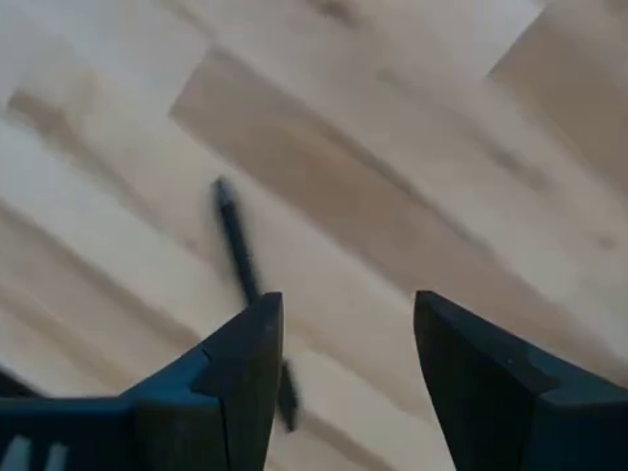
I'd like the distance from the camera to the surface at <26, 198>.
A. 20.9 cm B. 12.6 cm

A

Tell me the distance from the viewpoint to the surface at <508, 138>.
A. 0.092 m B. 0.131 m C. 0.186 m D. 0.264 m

C

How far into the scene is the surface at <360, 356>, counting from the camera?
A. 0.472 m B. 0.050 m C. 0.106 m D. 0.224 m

D

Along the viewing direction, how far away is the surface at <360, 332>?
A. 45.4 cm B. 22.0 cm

B

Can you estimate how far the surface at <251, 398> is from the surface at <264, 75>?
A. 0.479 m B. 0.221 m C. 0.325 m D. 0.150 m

D

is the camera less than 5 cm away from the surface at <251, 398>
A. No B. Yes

A

